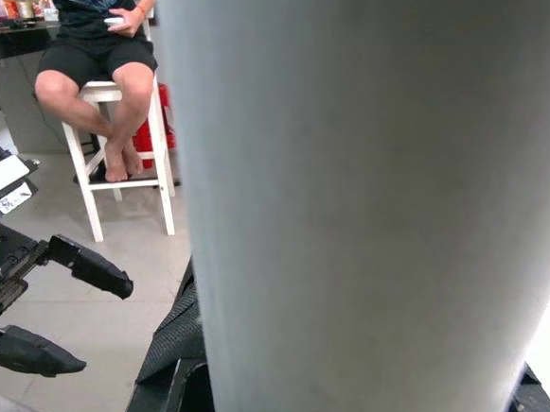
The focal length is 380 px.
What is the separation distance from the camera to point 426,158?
46 millimetres

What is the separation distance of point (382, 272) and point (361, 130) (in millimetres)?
19

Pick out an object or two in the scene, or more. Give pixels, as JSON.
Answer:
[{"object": "person", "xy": [97, 56]}, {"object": "white stool", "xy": [156, 134]}]

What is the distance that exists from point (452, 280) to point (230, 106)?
3.7 cm

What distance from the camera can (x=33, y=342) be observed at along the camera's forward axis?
245 mm

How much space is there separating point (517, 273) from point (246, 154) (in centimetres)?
3.9

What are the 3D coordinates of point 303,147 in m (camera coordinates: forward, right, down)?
(0.047, 0.004, -0.007)

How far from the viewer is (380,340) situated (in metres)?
0.054

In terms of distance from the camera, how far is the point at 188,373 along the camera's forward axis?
65mm

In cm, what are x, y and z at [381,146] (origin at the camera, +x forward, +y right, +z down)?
(4.6, 1.3, -0.7)

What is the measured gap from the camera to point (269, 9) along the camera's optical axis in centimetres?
4.5

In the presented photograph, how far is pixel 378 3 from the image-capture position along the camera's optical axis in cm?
4.2

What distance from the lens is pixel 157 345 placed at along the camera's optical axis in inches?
2.78

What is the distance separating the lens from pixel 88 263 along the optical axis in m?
0.305

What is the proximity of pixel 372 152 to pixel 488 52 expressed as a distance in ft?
0.055

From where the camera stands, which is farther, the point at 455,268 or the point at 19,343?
the point at 19,343

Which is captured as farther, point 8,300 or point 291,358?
point 8,300
